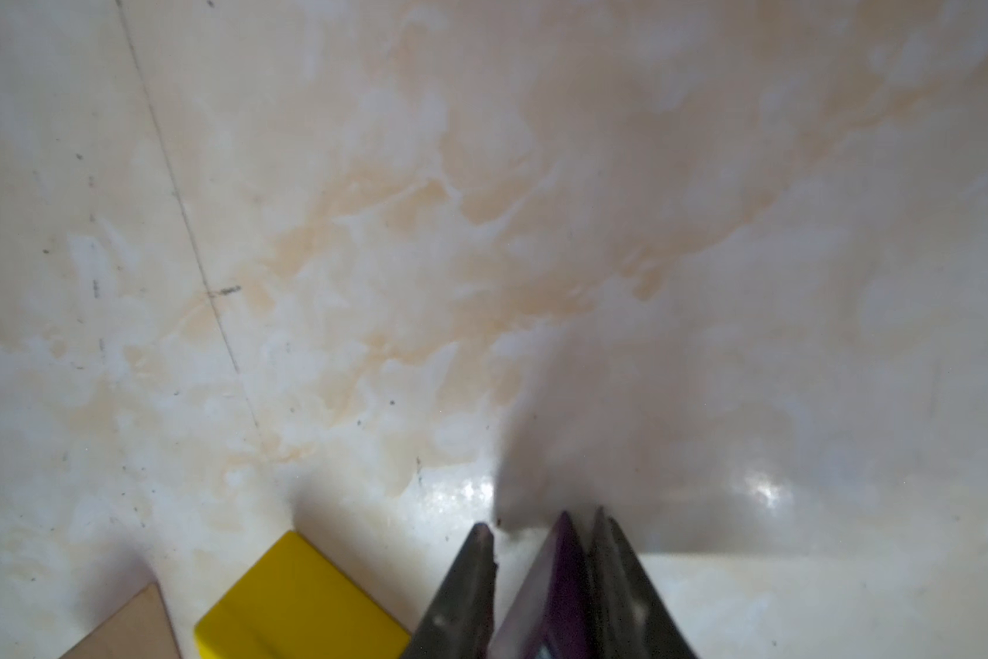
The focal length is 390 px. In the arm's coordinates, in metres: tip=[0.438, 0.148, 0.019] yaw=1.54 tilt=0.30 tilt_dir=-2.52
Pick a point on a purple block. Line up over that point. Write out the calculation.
Purple block: pixel (549, 601)
Going straight down, the gripper lands at: (547, 545)
Error right in the picture ~ 0.003 m
Error up in the picture ~ 0.002 m
Picture right, in the arm's axes = (cos(yaw), sin(yaw)) = (cos(1.54), sin(1.54)) = (0.031, 1.000)
Picture up, in the arm's axes = (-sin(yaw), cos(yaw)) = (-1.000, 0.031)
Move = error right * picture right + error up * picture up = 0.003 * (0.031, 1.000) + 0.002 * (-1.000, 0.031) = (-0.002, 0.003) m
Target = tip + move = (0.438, 0.148) + (-0.002, 0.003) = (0.436, 0.151) m
Length of the move = sqrt((-0.002)**2 + 0.003**2) = 0.004 m
Lined up to begin with (within 0.02 m)? 0.004 < 0.02, so yes
